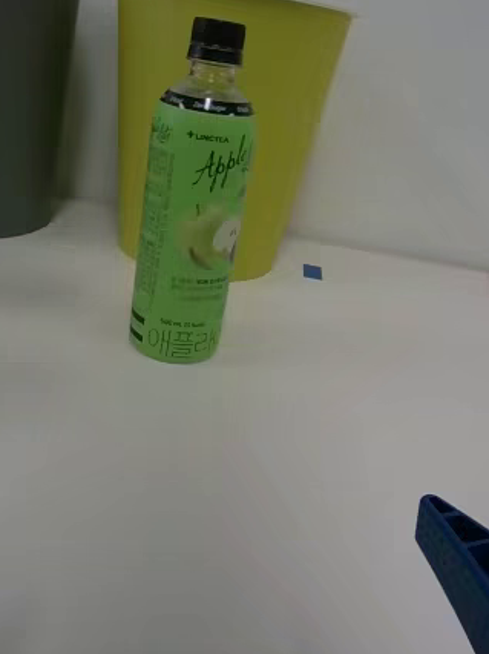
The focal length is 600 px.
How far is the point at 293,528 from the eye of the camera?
289mm

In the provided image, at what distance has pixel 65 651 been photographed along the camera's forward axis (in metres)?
0.209

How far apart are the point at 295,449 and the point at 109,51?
482 mm

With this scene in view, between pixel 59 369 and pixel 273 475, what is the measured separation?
152mm

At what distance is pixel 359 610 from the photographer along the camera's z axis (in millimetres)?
253

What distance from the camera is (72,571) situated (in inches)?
9.45

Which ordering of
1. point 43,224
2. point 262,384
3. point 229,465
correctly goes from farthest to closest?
1. point 43,224
2. point 262,384
3. point 229,465

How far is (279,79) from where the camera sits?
0.468 metres

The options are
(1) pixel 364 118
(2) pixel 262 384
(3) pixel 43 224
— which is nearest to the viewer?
(2) pixel 262 384

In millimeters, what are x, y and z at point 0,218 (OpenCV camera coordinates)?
(-225, -100, 542)

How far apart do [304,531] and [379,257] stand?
467 mm

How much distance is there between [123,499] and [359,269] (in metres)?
0.434

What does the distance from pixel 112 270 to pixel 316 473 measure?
28.4 cm

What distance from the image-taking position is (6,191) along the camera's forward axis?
536mm

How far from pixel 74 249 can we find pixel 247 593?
39.3cm

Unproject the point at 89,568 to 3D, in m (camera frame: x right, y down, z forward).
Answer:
(-0.065, 0.101, 0.243)

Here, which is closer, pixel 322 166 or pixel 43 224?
pixel 43 224

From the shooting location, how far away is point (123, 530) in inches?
10.47

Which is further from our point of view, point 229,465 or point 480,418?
point 480,418

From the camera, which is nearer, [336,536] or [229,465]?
[336,536]

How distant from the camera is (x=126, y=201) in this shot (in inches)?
21.59

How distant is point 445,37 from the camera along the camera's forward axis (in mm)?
620

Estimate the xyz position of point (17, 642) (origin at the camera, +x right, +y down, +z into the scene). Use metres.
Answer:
(-0.082, 0.115, 0.208)
